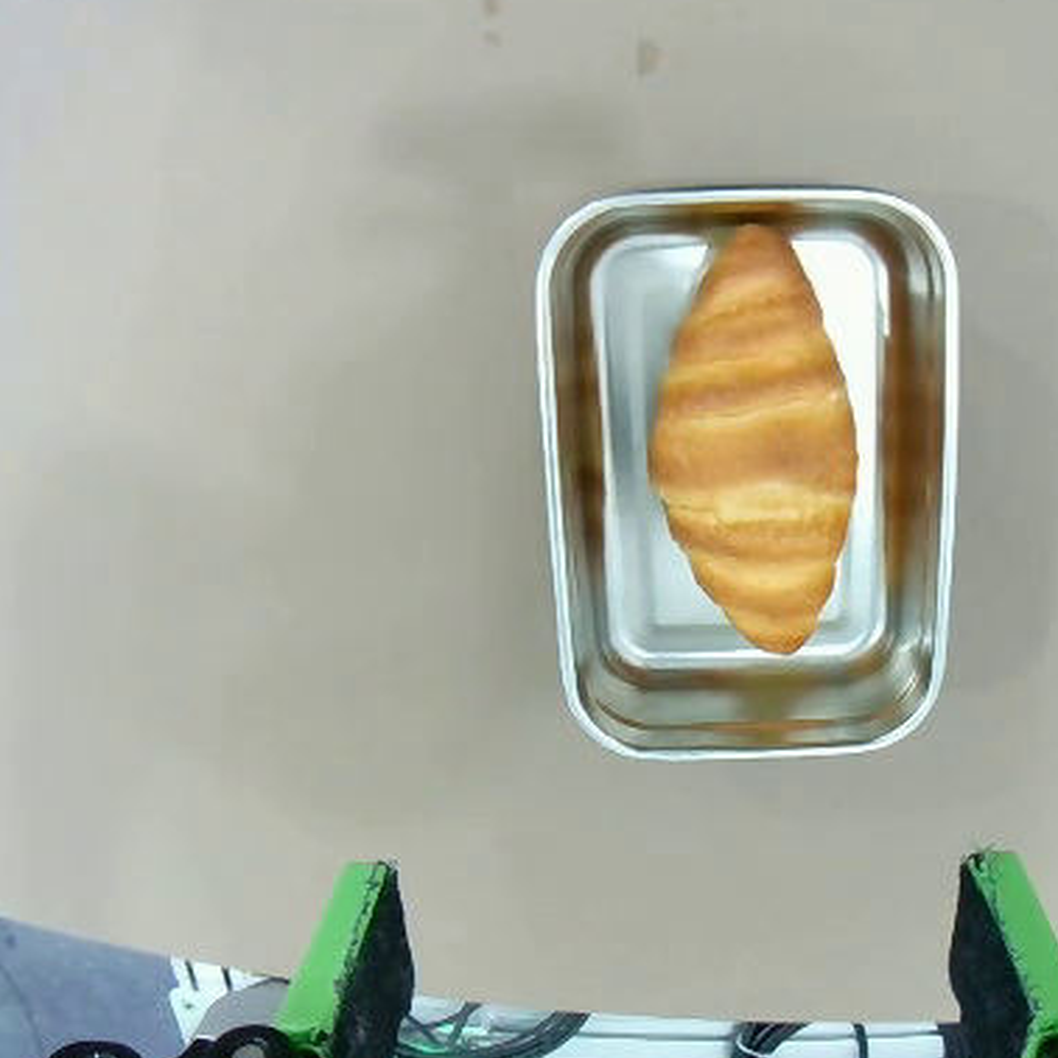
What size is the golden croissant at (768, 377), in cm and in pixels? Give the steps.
Actual span ≈ 12.5 cm
Edges: (727, 613), (792, 246)
Apparent span = √((792 - 727)² + (613 - 246)²) = 373 px
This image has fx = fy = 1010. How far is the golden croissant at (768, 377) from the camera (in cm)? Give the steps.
Distance = focal length · actual span / apparent span = 1010 · 12.5 / 373 = 33.8 cm
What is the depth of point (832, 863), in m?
0.42
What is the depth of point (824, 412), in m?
0.31
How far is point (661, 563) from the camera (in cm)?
37.6
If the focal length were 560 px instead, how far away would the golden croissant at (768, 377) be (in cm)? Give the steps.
Distance = focal length · actual span / apparent span = 560 · 12.5 / 373 = 18.8 cm
